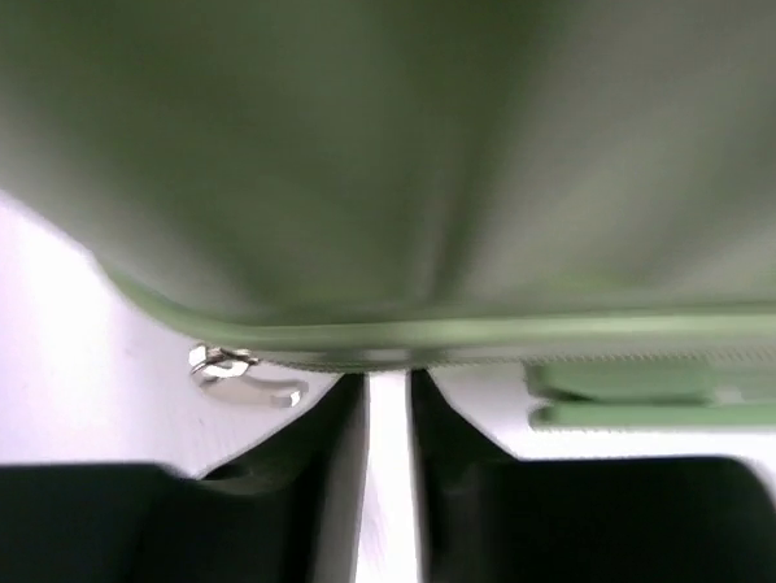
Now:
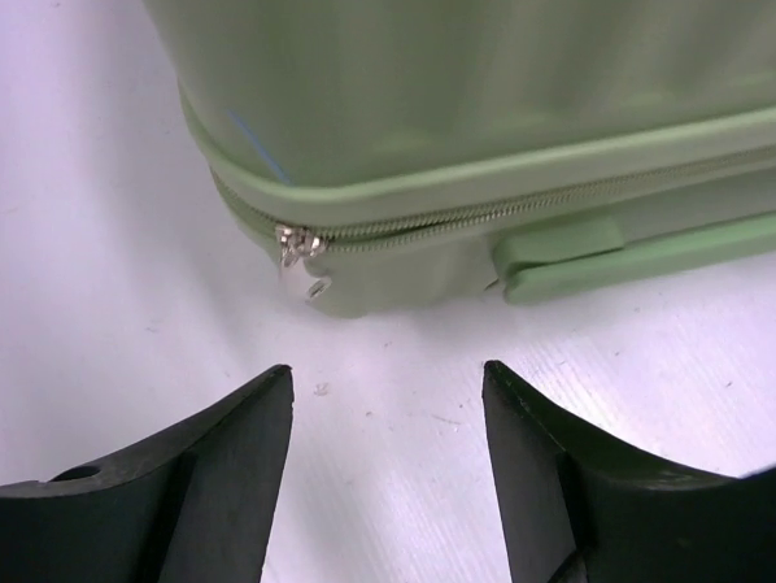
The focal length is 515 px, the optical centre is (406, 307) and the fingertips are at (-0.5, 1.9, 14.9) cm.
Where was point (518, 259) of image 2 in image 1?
[553, 387]
